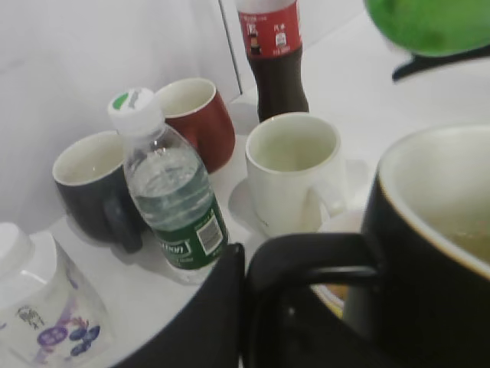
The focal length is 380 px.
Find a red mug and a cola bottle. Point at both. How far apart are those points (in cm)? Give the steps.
Red mug: at (200, 118), depth ~ 39.2 cm
Cola bottle: at (275, 57), depth ~ 37.6 cm
Difference across the image ~ 9.6 cm
Depth difference = 39.2 - 37.6 = 1.6 cm
Distance = sqrt(difference across the image**2 + depth difference**2) = sqrt(9.6**2 + 1.6**2) = 9.7 cm
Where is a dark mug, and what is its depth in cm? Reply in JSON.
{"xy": [93, 185], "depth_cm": 32.1}
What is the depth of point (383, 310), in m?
0.085
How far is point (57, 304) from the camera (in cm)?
25.6
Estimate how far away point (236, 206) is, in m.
0.388
